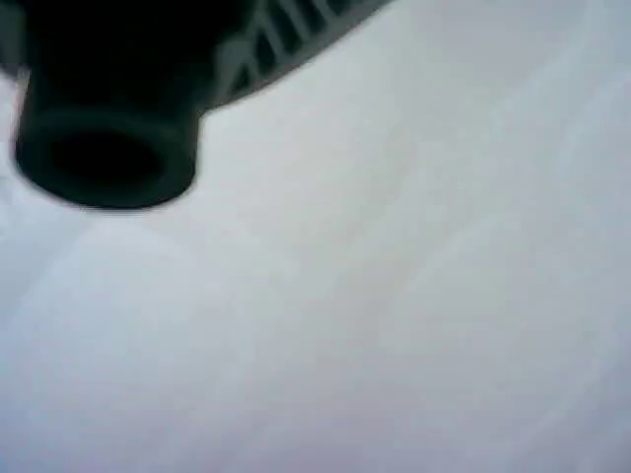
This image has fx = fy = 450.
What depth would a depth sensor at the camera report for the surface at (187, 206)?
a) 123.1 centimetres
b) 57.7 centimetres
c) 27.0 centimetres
c
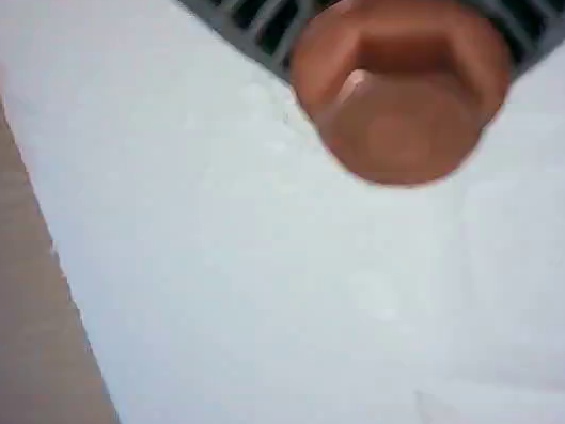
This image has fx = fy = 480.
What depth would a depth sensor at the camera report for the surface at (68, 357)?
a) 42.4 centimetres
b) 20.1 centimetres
b
